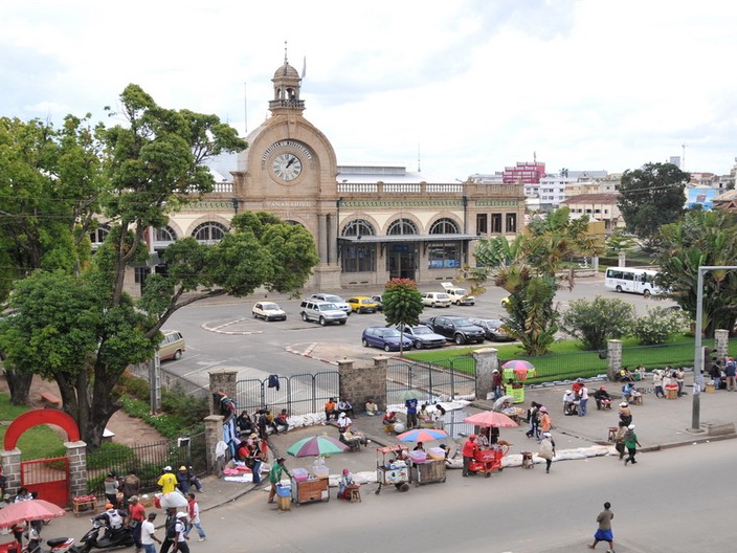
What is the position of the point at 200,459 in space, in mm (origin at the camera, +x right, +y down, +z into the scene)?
(-4470, 4866, 23672)

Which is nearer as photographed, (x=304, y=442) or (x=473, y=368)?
(x=304, y=442)

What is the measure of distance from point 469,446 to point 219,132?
11.0 meters

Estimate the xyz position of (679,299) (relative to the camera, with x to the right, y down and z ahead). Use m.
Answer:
(14.91, 1.08, 41.68)

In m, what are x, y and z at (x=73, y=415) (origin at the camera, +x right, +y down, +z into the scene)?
(-8.23, 3.88, 24.97)

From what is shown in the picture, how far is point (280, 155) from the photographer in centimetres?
6247

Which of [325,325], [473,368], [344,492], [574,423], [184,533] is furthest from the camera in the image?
[325,325]

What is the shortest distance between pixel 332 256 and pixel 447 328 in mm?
22954

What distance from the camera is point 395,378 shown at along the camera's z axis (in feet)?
113

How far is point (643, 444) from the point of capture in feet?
84.9

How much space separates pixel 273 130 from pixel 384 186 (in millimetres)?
10843

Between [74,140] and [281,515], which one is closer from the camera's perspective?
[281,515]

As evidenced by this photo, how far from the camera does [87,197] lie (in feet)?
102

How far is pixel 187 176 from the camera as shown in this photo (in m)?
24.7

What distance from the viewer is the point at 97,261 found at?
25.8m

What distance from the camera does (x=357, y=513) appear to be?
20.4 metres

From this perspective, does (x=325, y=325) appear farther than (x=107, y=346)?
Yes

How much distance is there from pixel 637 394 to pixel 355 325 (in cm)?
2048

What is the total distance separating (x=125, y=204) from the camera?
2372 cm

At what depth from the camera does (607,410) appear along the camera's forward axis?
30.1m

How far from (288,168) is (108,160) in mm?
38104

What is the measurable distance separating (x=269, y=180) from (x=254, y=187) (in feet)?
4.00

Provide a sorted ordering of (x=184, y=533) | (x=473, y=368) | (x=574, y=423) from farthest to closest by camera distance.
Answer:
(x=473, y=368)
(x=574, y=423)
(x=184, y=533)
